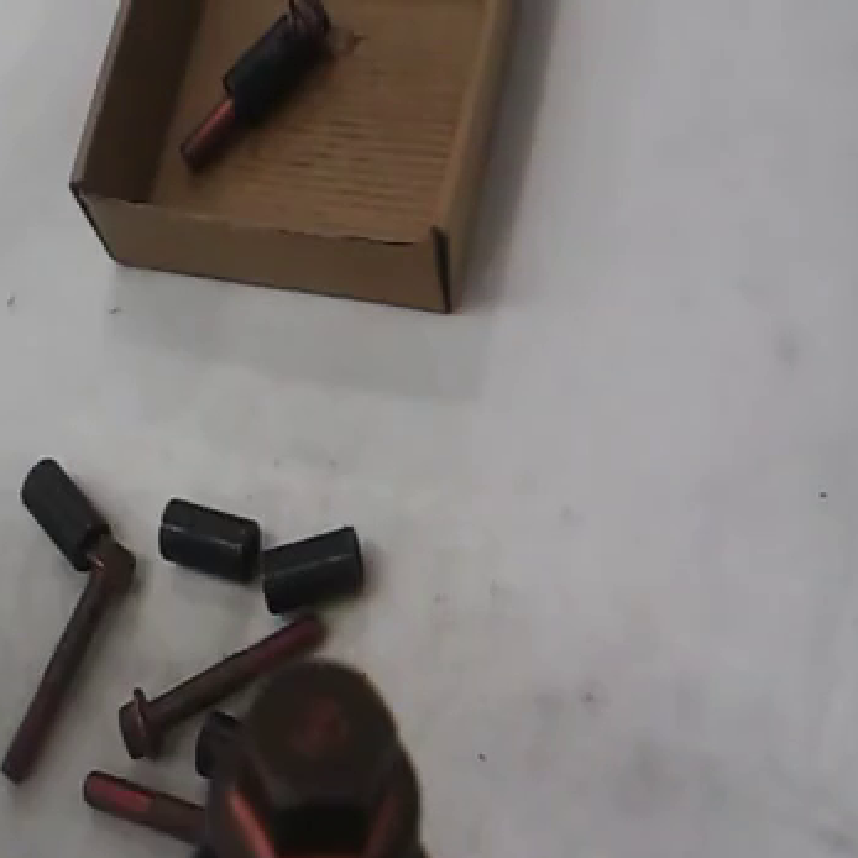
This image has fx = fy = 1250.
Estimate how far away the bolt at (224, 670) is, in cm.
39.3
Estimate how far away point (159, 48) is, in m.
0.474
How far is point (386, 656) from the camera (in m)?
0.393
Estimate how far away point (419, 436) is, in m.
0.419
